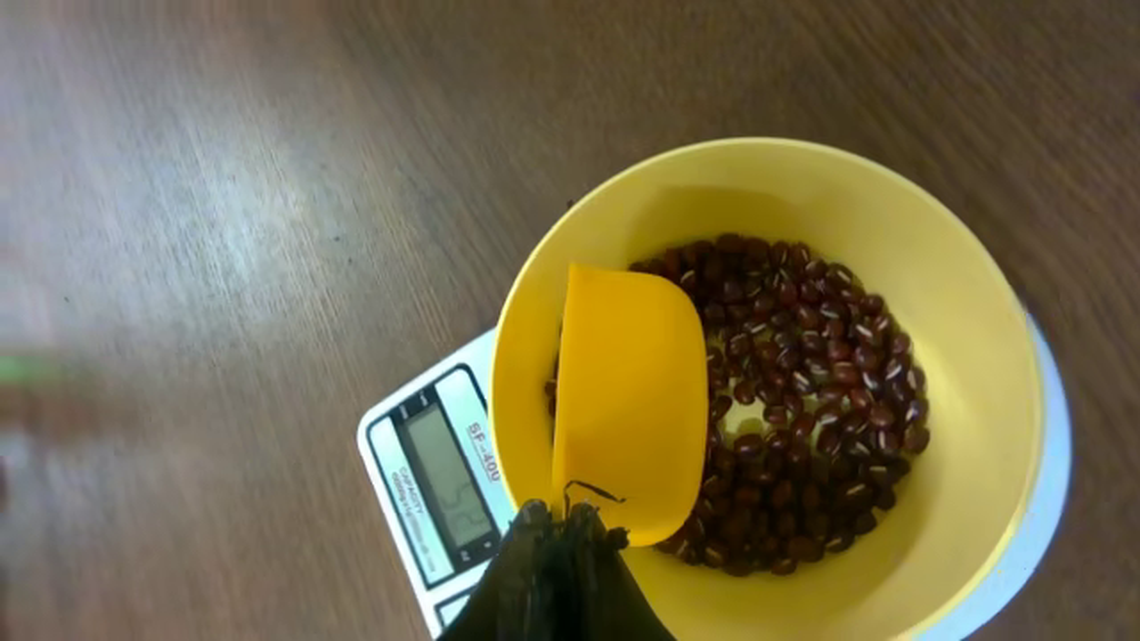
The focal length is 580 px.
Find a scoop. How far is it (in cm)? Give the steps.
Pixel: (631, 419)
Endpoints: (558, 400), (705, 412)
Apparent span = sqrt((705 - 558)^2 + (412 - 400)^2) = 147 px
Physical span: about 2.9 cm
Depth = focal length * physical span / apparent span = 580 * 2.9 / 147 = 11.4 cm
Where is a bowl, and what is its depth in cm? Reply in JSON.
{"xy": [766, 187], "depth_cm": 15.1}
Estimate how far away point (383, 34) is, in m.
0.29
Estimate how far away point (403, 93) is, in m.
0.28
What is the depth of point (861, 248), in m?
0.15
